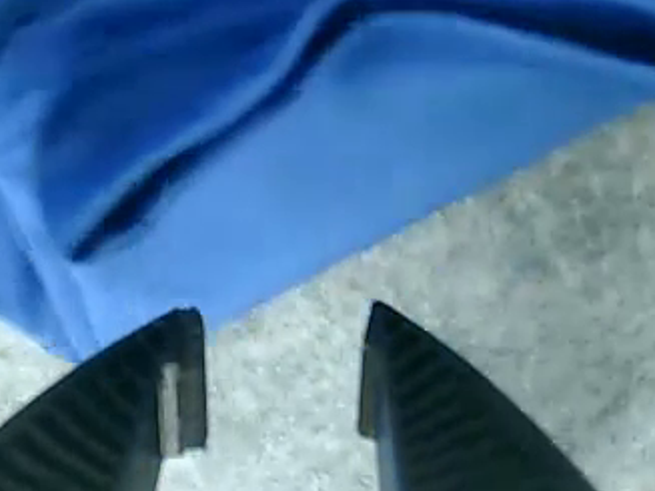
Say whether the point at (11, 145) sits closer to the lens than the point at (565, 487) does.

no

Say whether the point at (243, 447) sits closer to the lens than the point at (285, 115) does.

no

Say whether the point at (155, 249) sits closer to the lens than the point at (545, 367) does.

yes

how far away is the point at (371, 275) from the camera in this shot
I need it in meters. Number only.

0.183

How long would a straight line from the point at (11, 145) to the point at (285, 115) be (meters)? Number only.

0.047

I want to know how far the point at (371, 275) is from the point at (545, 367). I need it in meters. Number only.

0.053

